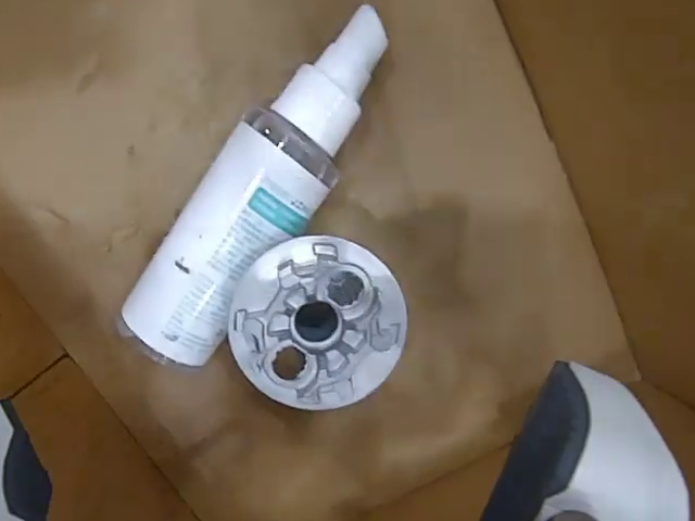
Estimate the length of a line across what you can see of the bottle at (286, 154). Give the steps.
Physical size ≈ 14.2 cm
Opposite edges: (152, 356), (378, 16)
Size in pixels = √((378 - 152)² + (356 - 16)²) = 408 px
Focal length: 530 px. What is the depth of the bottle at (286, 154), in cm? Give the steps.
Distance from the camera = focal length · physical size / size in pixels = 530 · 14.2 / 408 = 18.4 cm
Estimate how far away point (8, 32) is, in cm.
19.0
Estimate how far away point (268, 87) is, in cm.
19.6
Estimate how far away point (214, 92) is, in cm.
19.8
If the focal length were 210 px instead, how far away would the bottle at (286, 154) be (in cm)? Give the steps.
Distance from the camera = focal length · physical size / size in pixels = 210 · 14.2 / 408 = 7.3 cm
